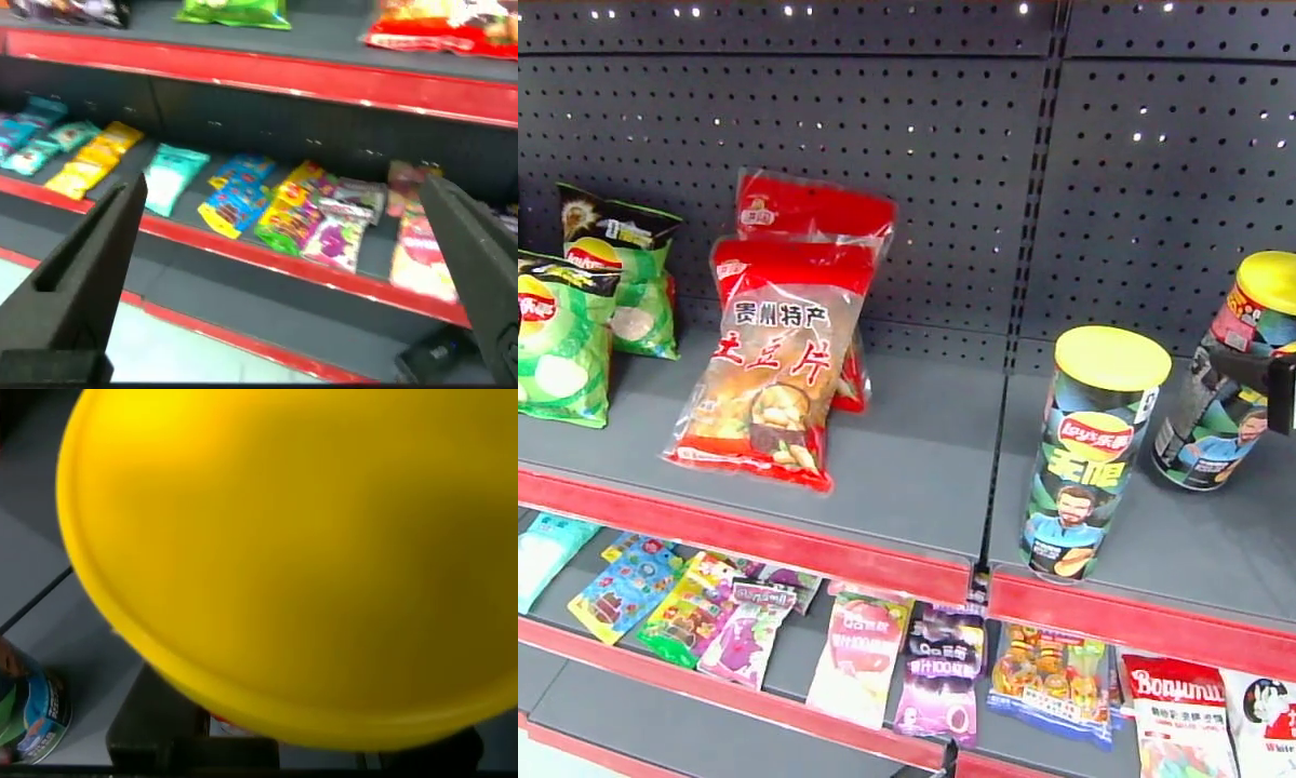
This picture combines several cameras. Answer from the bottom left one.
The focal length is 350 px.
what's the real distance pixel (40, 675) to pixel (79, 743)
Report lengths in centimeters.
6.1
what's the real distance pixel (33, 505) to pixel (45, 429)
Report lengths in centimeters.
11.1
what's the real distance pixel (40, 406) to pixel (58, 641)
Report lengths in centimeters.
30.0
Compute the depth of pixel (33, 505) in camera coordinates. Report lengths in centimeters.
32.7
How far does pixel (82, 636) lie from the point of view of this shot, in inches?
10.3
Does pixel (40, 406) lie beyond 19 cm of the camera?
yep
